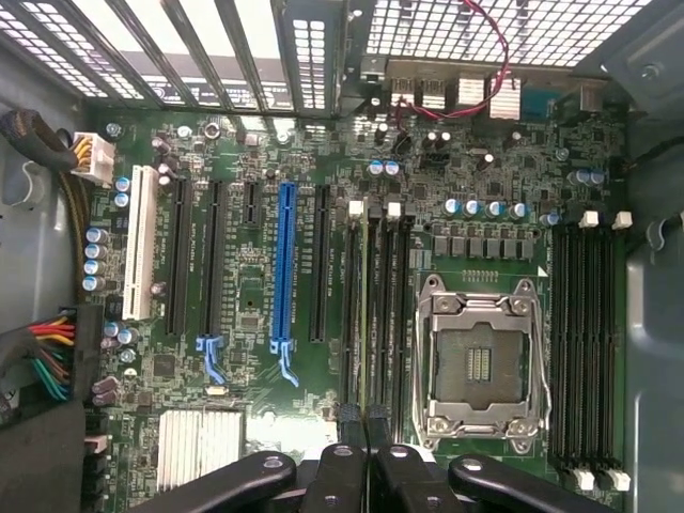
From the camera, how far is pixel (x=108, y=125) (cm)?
24.6 cm, roughly.
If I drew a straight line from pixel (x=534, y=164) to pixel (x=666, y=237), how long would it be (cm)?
Just about 8.1 cm.
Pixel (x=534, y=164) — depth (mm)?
I'd estimate 257 mm.
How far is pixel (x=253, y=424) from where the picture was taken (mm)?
Maybe 241 mm.
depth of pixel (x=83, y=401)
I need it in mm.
It's roughly 228 mm from the lens.
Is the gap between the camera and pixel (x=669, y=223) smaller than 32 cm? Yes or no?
yes
